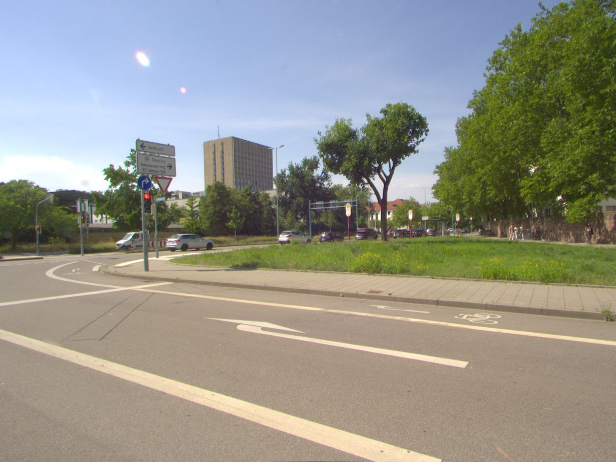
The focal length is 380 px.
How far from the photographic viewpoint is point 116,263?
20.9 metres

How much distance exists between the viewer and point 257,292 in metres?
10.4

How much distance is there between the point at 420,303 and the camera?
8469 millimetres

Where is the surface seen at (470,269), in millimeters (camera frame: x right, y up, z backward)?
(5343, -1223, -12266)

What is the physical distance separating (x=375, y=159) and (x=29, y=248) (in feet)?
144

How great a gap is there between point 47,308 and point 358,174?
22968 millimetres

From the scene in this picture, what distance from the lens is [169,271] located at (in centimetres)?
1543

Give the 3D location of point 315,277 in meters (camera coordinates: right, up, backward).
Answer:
(0.25, -1.47, -12.44)

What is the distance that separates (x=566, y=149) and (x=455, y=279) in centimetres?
1891

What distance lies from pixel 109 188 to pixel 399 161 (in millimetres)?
45032

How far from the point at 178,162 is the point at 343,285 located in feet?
33.1

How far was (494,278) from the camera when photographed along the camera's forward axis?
1035cm

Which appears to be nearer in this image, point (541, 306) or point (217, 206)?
point (541, 306)

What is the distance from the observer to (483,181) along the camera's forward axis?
40804 millimetres

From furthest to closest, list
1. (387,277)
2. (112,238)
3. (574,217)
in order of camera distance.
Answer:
(112,238), (574,217), (387,277)

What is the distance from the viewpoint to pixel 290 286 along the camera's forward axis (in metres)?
10.7

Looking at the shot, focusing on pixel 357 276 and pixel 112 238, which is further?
pixel 112 238

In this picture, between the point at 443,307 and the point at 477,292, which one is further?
the point at 477,292

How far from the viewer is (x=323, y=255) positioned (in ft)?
57.1

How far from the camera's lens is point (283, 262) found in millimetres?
16184

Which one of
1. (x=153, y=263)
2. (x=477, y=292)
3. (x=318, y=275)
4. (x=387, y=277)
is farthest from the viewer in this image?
(x=153, y=263)

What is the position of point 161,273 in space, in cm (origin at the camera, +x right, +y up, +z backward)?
(-561, -159, -1464)

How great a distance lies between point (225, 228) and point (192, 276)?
202ft
